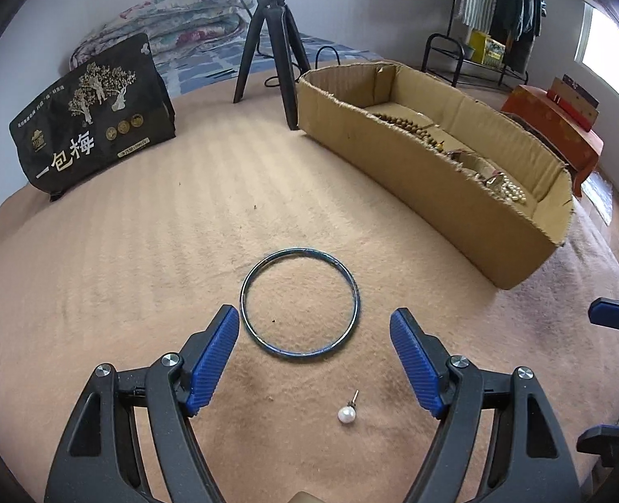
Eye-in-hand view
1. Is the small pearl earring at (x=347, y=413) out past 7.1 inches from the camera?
No
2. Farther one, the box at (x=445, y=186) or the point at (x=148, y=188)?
The point at (x=148, y=188)
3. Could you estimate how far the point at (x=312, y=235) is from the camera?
Around 6.7 inches
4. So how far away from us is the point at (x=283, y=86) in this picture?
Around 9.3 inches
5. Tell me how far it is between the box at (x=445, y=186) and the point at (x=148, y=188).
Around 10.0 inches
